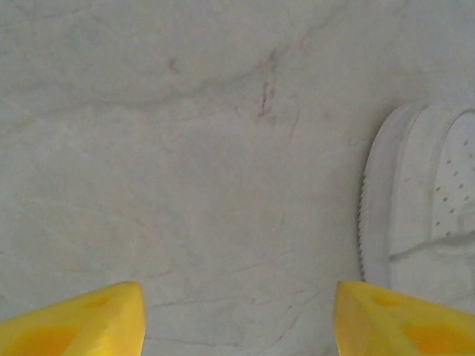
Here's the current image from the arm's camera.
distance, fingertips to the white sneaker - 15.3 cm
